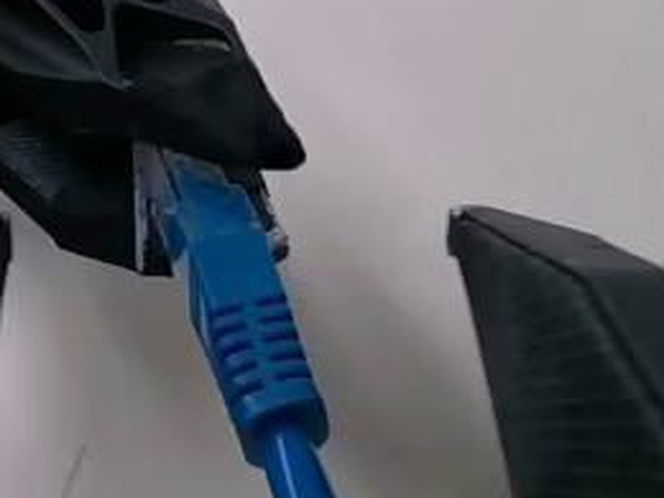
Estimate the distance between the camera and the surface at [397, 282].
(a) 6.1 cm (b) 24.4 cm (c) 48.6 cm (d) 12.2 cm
b
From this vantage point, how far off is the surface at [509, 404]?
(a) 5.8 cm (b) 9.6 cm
b
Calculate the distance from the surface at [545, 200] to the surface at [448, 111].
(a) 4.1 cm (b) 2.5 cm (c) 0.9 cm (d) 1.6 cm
a
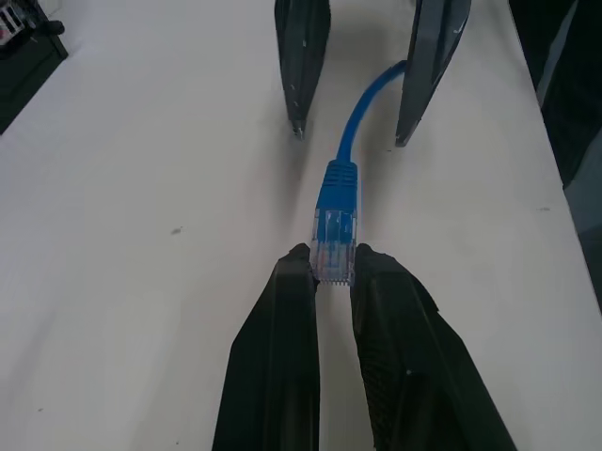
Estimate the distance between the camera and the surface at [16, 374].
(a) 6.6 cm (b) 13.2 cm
b
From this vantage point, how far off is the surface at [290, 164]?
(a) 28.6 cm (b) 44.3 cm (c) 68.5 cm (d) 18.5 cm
d
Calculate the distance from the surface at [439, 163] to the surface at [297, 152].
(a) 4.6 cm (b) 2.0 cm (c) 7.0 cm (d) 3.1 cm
c
